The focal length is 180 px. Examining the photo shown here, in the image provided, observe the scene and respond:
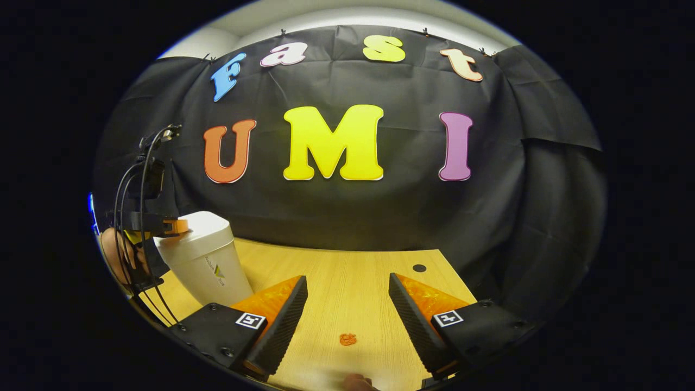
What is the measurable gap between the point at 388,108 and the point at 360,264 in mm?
668

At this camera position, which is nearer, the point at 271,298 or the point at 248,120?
the point at 271,298

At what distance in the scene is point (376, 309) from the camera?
0.39 metres

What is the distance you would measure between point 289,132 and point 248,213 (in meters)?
0.41

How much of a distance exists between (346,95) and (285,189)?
477 mm

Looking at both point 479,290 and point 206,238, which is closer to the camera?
point 206,238

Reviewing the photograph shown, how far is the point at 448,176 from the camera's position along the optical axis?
1.873 feet

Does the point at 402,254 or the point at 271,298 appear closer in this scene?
the point at 271,298

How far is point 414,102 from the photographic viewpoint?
53.5 centimetres

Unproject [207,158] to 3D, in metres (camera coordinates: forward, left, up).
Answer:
(0.623, 0.698, 0.239)

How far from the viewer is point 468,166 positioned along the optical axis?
55.3 cm

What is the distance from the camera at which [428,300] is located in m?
0.09

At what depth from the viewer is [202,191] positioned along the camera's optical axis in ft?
2.15

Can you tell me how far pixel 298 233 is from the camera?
2.219 feet

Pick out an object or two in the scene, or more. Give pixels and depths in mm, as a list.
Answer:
- bin [208, 269]: 251 mm
- wooden table [348, 304]: 409 mm

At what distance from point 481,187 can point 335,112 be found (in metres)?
0.68

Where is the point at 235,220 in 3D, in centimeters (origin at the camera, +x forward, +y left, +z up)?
(67.7, 52.4, -10.7)

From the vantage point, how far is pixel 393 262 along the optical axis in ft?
2.00
